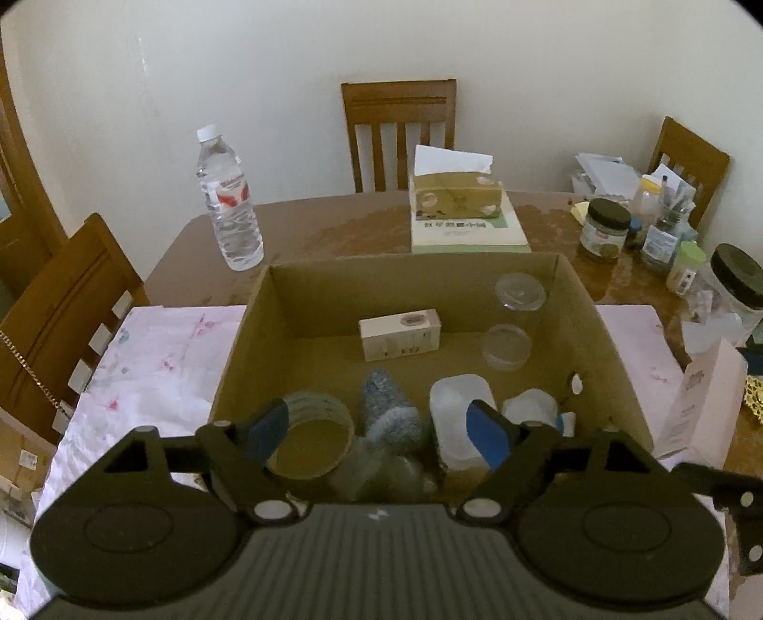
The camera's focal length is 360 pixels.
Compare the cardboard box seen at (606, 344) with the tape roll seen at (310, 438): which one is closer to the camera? The cardboard box.
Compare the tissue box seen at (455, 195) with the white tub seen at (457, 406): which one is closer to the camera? The white tub.
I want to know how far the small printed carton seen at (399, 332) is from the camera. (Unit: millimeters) Approximately 342 mm.
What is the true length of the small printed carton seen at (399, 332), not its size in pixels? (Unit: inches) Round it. Approximately 3 in.
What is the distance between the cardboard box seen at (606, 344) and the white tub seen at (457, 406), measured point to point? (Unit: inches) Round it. Approximately 5 in.
